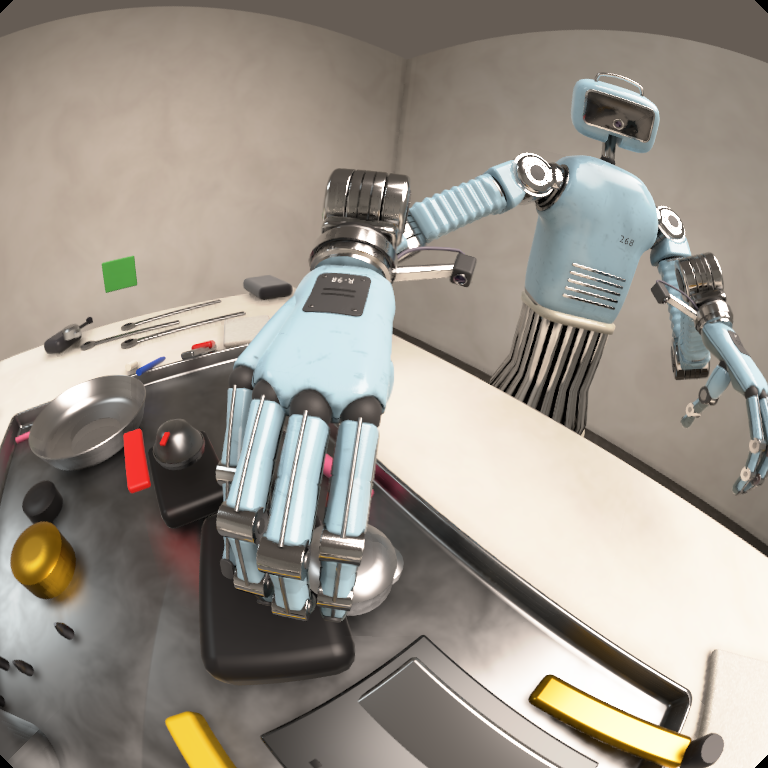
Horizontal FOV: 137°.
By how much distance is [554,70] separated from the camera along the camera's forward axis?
1.100 meters

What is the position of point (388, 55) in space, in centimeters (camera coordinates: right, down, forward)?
(3.8, -275.8, 168.9)

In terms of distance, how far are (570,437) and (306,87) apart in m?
2.582

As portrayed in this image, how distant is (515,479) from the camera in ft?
1.335

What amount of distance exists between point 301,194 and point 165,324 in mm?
1707

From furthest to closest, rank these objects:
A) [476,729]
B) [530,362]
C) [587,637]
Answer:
[530,362] > [587,637] > [476,729]

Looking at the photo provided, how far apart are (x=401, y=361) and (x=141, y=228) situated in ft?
6.179

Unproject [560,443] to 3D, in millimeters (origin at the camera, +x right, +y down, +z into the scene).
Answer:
(299, 101, 483)

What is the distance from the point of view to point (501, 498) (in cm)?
37.6

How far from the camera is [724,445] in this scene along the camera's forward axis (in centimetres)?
104.0

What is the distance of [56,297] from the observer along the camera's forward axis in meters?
1.163

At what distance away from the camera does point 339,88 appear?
1677mm

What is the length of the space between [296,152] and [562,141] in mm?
1752

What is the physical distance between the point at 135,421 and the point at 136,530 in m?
0.158

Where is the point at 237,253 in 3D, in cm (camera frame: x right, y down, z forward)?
(-99.7, -88.8, 190.9)

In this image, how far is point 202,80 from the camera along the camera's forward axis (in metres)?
1.112

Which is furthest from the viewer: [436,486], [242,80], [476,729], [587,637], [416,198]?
[416,198]

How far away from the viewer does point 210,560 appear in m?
0.205

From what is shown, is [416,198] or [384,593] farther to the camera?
[416,198]

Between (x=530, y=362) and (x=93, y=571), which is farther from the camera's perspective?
(x=530, y=362)

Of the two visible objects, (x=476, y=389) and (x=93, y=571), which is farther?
(x=476, y=389)

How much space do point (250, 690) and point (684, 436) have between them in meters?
2.127

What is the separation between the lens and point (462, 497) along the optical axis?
376 millimetres
